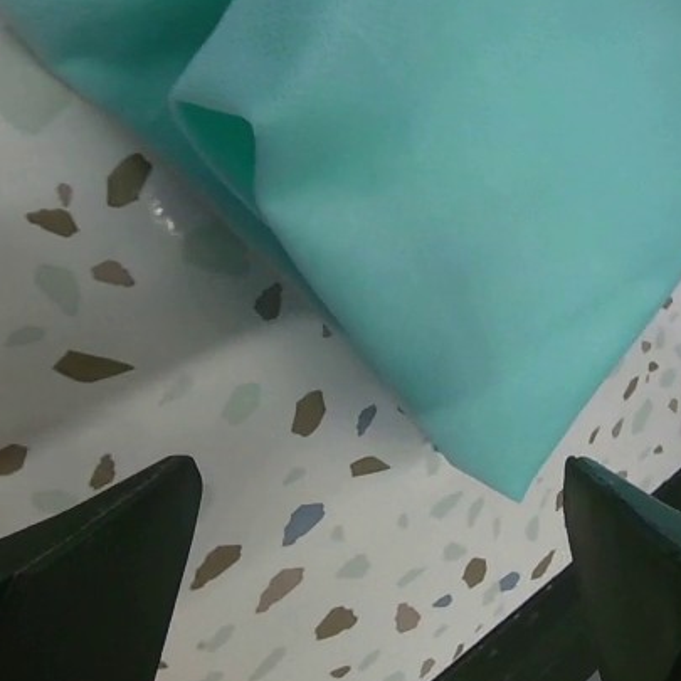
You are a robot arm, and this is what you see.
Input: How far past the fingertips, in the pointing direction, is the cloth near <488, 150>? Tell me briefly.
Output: Still 64 mm.
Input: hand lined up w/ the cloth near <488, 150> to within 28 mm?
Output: no
